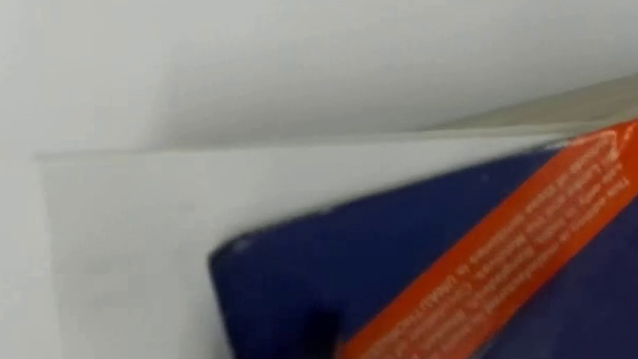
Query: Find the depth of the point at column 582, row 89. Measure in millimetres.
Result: Approx. 233mm
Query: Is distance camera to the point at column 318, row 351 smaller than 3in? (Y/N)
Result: N
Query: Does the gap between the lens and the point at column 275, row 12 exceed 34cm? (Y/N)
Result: N
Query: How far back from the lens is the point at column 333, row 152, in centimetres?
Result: Approx. 16.6cm
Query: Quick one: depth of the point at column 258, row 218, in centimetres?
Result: Approx. 16.2cm
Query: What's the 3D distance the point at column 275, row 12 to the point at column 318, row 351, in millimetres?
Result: Approx. 104mm
